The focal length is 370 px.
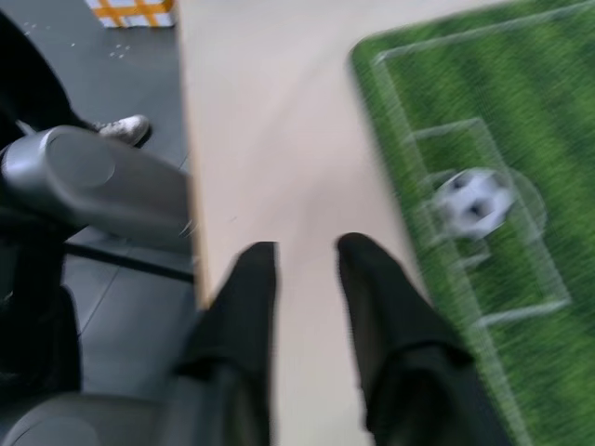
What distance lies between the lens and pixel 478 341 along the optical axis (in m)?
0.127

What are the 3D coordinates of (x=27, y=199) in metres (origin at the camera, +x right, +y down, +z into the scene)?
(-0.239, -0.021, 0.327)

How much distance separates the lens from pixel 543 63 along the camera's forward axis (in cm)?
16.4

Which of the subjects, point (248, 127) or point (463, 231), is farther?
point (248, 127)

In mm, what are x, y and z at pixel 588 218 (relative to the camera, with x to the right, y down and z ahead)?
(111, -1, 136)

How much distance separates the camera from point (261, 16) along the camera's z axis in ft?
0.683

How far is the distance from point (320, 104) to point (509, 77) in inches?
3.39

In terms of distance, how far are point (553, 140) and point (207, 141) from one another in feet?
0.499

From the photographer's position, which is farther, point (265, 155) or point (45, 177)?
point (45, 177)

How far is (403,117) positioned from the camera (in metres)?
0.165

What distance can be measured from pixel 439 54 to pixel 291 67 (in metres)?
0.073

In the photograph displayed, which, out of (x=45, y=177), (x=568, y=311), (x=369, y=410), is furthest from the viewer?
(x=45, y=177)

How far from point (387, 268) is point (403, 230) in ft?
0.242

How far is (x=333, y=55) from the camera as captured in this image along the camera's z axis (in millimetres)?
187

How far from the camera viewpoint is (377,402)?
6.7 centimetres

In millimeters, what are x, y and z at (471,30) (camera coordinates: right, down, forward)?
(88, -94, 178)

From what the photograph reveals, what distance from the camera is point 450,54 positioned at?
0.174m

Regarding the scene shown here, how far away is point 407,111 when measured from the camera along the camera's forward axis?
0.166m

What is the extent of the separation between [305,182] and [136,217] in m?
0.295

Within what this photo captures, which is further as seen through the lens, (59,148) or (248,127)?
(59,148)

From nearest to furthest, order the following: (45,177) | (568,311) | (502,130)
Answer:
(568,311)
(502,130)
(45,177)

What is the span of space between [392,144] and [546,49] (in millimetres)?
85

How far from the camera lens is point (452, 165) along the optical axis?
152mm
